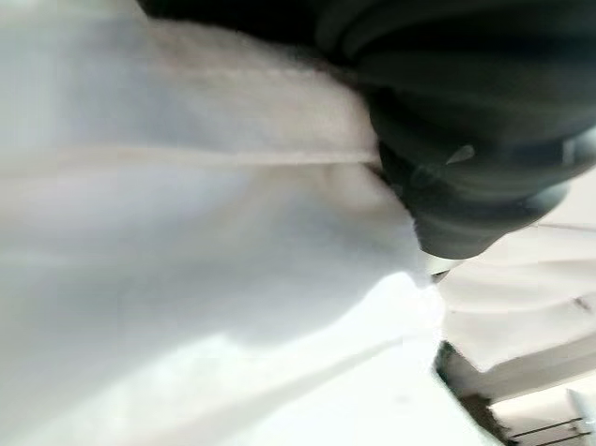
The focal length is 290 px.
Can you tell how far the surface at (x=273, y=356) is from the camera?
About 8.7 cm.
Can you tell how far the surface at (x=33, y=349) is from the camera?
About 7.7 cm.
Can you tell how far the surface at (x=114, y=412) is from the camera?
About 7.7 cm.
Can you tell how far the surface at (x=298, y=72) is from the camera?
About 7.7 cm.
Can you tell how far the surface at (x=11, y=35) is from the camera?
About 7.8 cm.
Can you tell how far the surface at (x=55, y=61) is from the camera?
About 8.0 cm.
